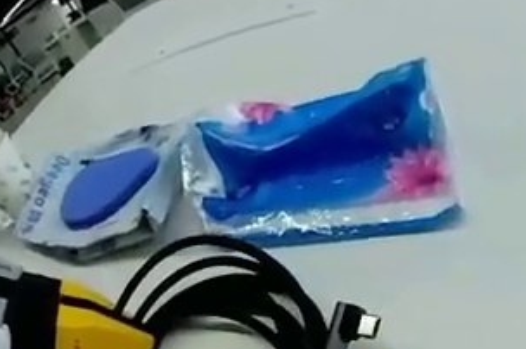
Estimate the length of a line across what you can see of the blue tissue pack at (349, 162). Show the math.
Actual size ≈ 13.0 cm
Opposite edges: (196, 202), (444, 139)
Size in pixels = √((444 − 196)² + (202 − 139)²) = 256 px
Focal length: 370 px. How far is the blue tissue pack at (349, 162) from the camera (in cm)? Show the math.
Depth = focal length × actual size ÷ size in pixels = 370 × 13.0 ÷ 256 = 18.8 cm
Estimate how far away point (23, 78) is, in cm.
378.5
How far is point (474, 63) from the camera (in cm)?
21.2
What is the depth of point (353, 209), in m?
0.17
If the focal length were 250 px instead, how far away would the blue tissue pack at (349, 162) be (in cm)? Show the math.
Depth = focal length × actual size ÷ size in pixels = 250 × 13.0 ÷ 256 = 12.7 cm
